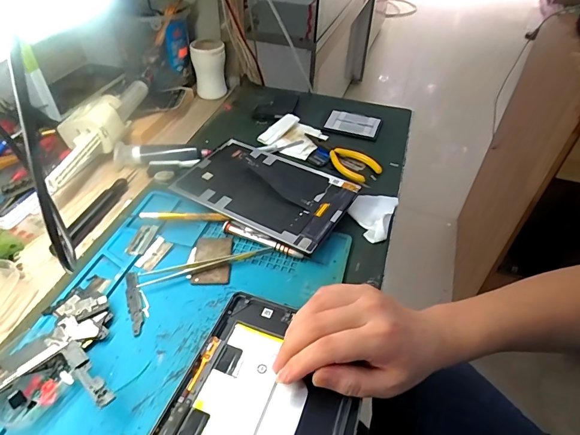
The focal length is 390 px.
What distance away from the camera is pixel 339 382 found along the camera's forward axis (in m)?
0.285

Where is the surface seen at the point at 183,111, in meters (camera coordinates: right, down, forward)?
(-0.161, -0.159, 0.592)

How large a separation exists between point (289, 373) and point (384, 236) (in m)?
0.194

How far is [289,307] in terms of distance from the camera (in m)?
0.357

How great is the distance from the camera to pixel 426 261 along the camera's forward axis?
1764 millimetres

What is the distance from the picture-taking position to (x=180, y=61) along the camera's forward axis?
62.4 centimetres

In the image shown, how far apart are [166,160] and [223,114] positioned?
5.72 inches

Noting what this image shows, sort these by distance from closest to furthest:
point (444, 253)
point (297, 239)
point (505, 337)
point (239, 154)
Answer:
point (505, 337) → point (297, 239) → point (239, 154) → point (444, 253)

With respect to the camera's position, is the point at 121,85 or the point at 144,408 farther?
the point at 121,85

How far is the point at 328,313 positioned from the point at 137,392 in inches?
6.32

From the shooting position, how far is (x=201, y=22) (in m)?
0.660

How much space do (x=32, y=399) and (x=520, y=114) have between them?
1228 millimetres

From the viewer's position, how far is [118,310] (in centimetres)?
35.4

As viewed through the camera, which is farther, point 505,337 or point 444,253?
point 444,253

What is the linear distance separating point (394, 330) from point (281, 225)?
0.171 meters

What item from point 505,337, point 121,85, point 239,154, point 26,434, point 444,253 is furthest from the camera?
point 444,253

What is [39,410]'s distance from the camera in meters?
0.289

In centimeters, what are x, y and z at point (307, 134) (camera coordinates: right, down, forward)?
(2.5, -12.1, 57.0)

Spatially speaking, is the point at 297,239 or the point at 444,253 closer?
the point at 297,239

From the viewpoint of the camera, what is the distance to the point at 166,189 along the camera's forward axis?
46.8 centimetres

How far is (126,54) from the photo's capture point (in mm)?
605

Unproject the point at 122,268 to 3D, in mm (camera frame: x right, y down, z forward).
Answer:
(-166, 51, 388)

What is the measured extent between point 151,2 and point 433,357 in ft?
2.147
